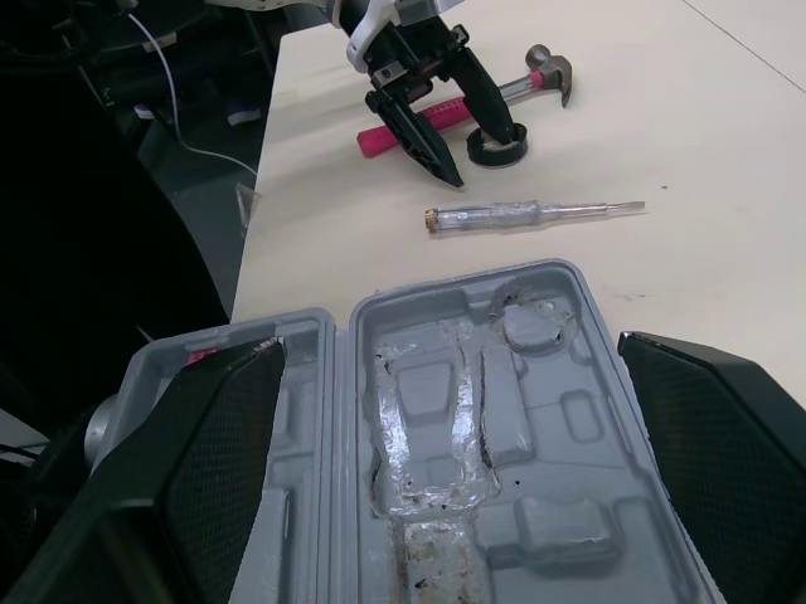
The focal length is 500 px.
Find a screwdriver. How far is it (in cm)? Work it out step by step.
Pixel: (499, 214)
Opposite edges: (426, 221), (643, 205)
Span in pixels = √((643 - 426)² + (221 - 205)²) = 218 px
Actual span ≈ 12.9 cm
Distance = focal length · actual span / span in pixels = 500 · 12.9 / 218 = 29.6 cm
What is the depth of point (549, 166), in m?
0.34
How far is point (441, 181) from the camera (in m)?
0.35
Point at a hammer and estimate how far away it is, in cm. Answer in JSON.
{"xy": [549, 68], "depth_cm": 37.9}
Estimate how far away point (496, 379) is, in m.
0.22
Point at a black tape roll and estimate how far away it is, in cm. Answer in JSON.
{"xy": [491, 157], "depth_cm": 34.1}
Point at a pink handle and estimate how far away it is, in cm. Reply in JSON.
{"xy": [451, 112], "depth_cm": 37.8}
